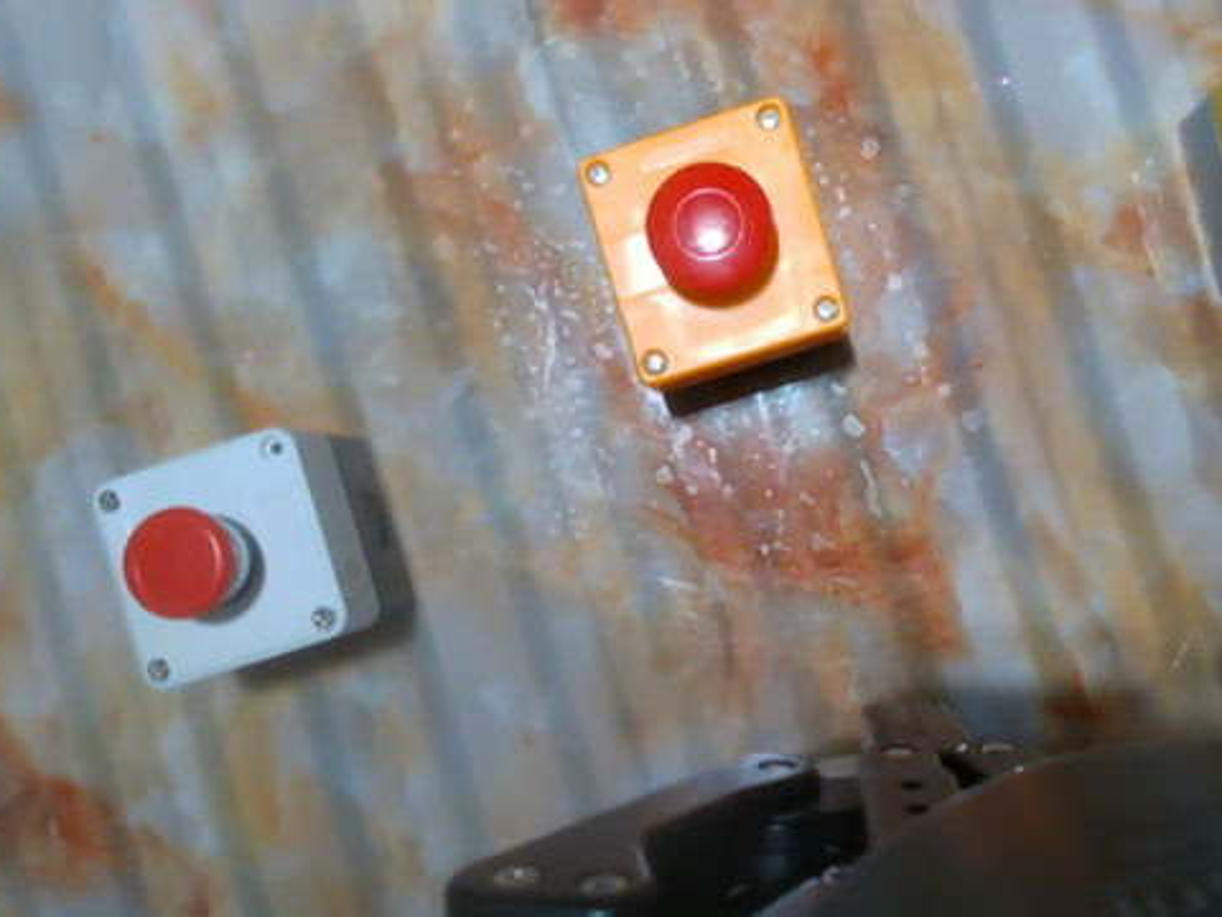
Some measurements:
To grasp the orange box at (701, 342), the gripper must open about 7 centimetres.
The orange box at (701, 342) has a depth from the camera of 37 centimetres.
